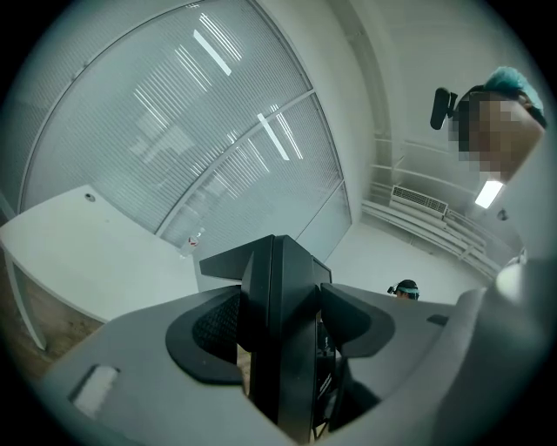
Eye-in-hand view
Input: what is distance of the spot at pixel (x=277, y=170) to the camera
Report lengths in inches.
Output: about 42 inches
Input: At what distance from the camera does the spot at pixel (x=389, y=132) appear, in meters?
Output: about 1.58 meters
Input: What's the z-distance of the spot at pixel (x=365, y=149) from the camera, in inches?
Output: about 71 inches
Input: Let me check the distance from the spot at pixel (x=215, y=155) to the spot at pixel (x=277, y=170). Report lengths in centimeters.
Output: about 51 centimeters
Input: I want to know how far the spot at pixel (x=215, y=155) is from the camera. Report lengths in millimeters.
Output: about 738 millimeters
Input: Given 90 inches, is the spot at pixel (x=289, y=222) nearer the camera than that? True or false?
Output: true
